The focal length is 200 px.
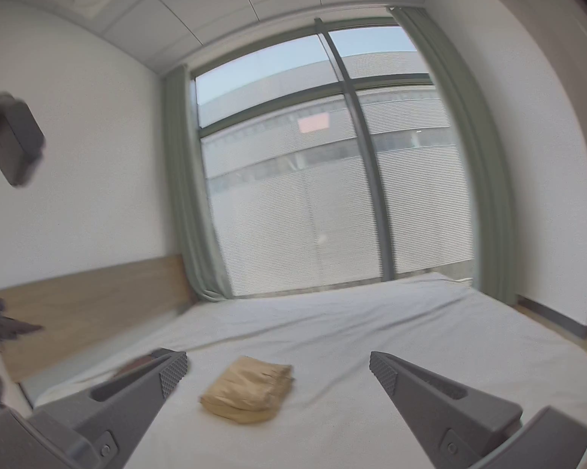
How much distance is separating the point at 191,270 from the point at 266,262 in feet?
2.089

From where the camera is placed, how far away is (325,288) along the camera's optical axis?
4.998ft

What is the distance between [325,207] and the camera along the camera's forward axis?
154.2 centimetres

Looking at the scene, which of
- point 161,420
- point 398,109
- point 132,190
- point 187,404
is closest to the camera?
point 161,420

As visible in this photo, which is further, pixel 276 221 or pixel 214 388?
pixel 276 221

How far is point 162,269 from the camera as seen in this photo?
126.6 cm

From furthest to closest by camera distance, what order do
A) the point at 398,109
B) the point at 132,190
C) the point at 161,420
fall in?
the point at 398,109 → the point at 132,190 → the point at 161,420

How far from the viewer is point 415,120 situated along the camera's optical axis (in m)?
1.345

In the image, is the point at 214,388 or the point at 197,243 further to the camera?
the point at 197,243

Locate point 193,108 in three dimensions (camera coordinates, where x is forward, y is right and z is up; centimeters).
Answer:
(163.8, -95.9, 128.8)

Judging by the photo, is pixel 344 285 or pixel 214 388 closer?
pixel 214 388

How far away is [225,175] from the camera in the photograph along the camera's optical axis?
1.663 metres

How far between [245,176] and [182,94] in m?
1.147

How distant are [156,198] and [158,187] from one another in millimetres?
107

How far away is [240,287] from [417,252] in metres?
1.470

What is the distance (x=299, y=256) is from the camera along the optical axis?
1562mm

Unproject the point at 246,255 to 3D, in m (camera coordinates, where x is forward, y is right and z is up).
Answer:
(1.626, -0.402, -0.174)

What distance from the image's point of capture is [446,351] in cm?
46.7

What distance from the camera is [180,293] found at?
137.7 cm

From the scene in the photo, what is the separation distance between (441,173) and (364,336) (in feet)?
4.450

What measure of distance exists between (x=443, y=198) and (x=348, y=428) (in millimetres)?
1569

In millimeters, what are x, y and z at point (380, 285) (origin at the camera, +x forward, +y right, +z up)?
(1266, 604, -340)

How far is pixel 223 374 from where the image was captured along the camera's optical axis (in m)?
0.498
